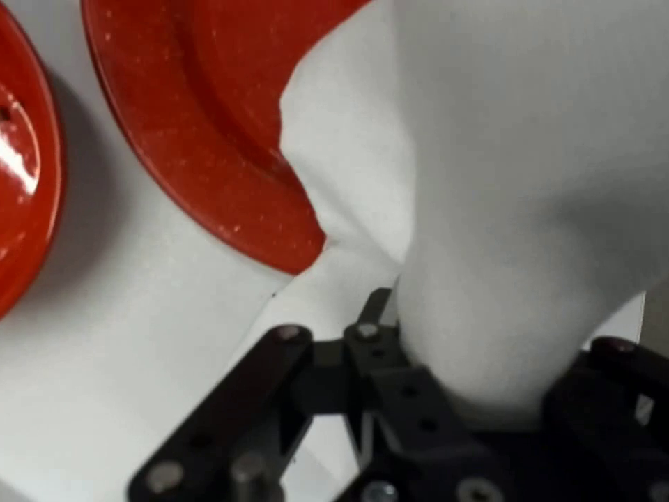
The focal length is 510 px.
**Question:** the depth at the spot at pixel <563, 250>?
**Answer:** About 9.6 cm from the camera.

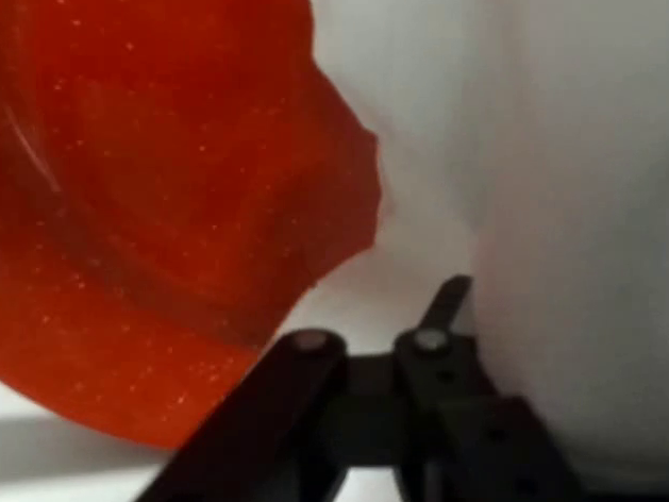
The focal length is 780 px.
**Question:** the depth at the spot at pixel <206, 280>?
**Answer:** About 24.8 cm from the camera.

